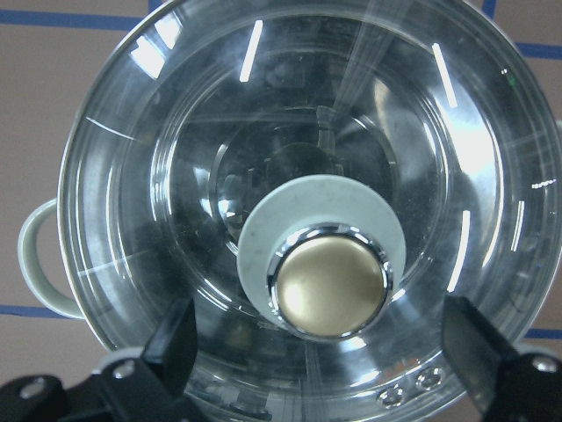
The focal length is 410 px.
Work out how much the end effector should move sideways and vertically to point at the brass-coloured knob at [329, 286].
Move 0.003 meters to the right and 0.016 meters up to align with the brass-coloured knob at [329, 286].
